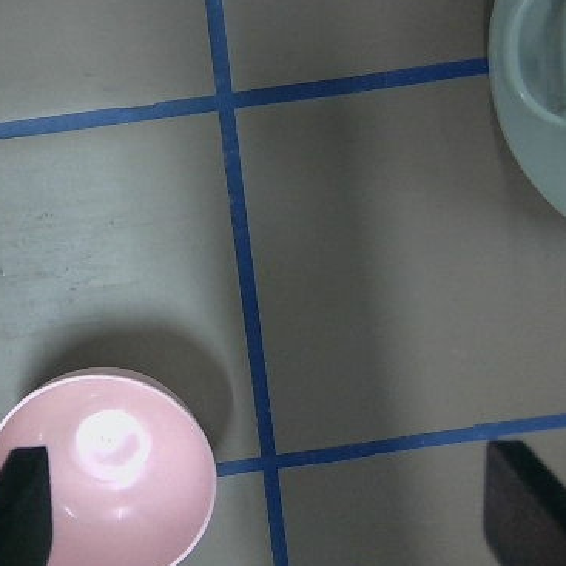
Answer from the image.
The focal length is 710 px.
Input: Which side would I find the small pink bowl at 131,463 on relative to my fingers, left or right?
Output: Left.
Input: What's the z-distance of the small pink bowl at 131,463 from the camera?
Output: 18 inches.
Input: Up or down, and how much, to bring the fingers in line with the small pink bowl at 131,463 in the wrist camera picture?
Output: Down 6 inches.
